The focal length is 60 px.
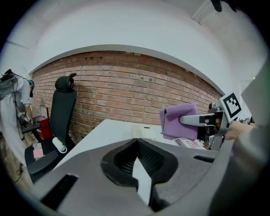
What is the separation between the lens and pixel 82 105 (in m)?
0.575

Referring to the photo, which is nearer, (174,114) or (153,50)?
(174,114)

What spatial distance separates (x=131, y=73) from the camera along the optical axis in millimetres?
565

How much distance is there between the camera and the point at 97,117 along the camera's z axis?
1.989 feet

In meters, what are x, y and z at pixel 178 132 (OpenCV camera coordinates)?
(0.137, 0.078, 0.172)

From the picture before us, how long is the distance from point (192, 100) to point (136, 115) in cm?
72.8

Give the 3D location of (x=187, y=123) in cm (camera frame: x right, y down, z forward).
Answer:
(14.9, 4.6, 15.1)

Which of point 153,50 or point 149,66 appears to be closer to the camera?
point 153,50

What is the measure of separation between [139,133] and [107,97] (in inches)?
17.84

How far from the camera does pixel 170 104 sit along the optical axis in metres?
0.638

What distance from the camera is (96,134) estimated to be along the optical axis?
1.126 feet

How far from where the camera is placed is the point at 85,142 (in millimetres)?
257

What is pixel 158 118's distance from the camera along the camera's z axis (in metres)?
0.652

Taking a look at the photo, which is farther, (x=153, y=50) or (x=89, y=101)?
(x=89, y=101)

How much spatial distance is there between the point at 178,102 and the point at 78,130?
1.252 m

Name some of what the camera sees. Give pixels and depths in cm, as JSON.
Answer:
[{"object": "cloth", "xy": [172, 124], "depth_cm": 18.6}]

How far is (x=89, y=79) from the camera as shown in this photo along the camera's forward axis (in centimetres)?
54.2

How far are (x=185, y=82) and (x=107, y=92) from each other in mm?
866
